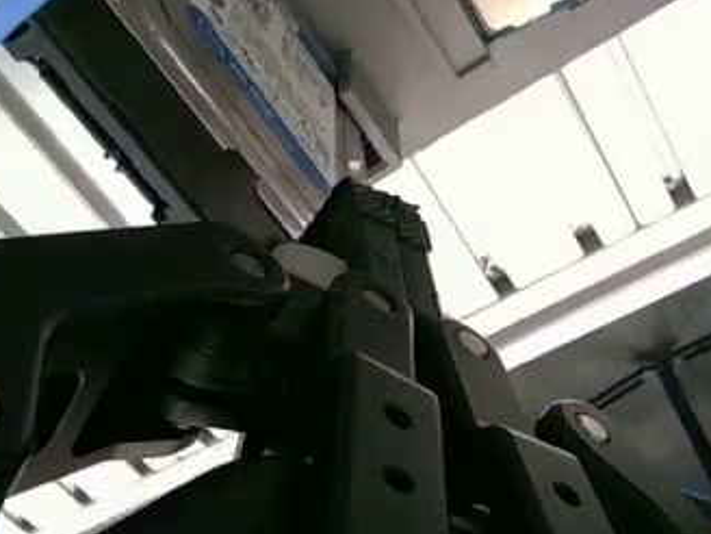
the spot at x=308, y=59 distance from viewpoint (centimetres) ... 27
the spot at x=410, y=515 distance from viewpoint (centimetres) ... 8
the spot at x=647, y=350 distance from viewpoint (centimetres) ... 141
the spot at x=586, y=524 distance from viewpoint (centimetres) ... 9
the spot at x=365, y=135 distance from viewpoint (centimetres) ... 29
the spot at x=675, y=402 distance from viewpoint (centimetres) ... 134
